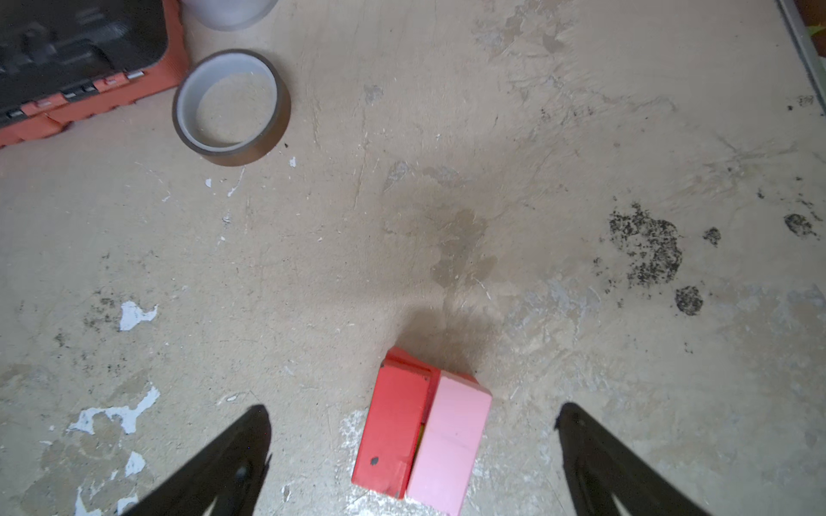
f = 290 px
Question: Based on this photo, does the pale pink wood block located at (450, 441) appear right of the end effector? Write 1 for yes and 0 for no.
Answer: 1

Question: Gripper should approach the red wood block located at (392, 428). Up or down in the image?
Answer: down

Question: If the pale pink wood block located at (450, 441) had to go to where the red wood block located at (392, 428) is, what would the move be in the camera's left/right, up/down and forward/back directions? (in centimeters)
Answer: 3.1 centimeters to the left / 0.5 centimeters up / 0.3 centimeters forward

